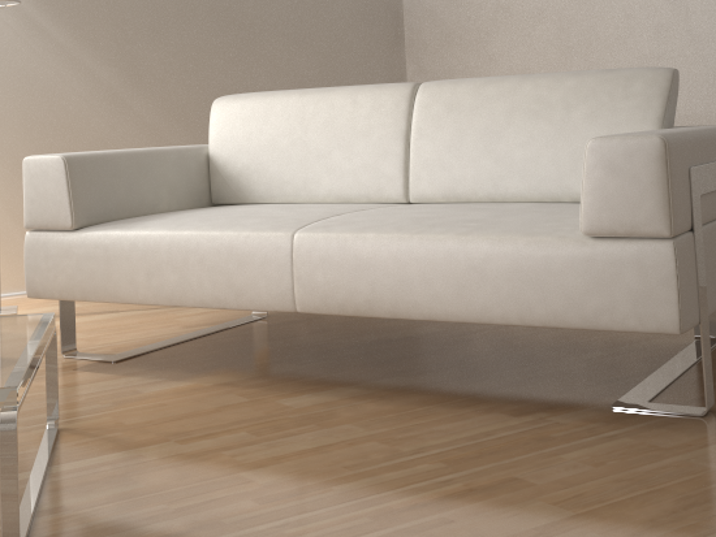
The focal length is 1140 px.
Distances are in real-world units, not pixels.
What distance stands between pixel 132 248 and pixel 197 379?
0.37 m

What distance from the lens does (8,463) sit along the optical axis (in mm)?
1759

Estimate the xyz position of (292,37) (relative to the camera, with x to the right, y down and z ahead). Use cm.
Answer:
(-31, -108, 528)

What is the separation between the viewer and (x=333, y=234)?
8.73 feet

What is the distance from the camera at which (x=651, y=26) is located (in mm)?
4421

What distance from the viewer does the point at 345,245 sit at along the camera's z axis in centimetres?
264

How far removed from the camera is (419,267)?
2.55 metres

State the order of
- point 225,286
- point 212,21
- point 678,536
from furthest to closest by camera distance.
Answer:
1. point 212,21
2. point 225,286
3. point 678,536

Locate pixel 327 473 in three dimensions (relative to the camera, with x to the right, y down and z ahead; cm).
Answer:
(-6, 36, 216)

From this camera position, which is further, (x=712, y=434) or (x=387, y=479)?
(x=712, y=434)

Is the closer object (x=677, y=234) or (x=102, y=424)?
(x=677, y=234)

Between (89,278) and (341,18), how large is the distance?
2.77 m

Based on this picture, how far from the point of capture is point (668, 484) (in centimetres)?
204

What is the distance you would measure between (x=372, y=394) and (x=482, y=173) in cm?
72

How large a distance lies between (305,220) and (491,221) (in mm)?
494

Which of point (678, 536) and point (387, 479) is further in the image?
point (387, 479)

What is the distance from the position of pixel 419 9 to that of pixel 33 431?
140 inches

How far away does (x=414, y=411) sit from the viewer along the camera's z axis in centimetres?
258

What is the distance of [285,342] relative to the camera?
11.2 feet

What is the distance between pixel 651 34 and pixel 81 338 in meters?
2.44

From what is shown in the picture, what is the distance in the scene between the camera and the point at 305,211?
3.02 meters

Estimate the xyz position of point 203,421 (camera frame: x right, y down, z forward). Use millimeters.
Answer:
(-334, 323, 2552)

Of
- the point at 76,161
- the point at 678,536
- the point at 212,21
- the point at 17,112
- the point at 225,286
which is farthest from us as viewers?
the point at 212,21
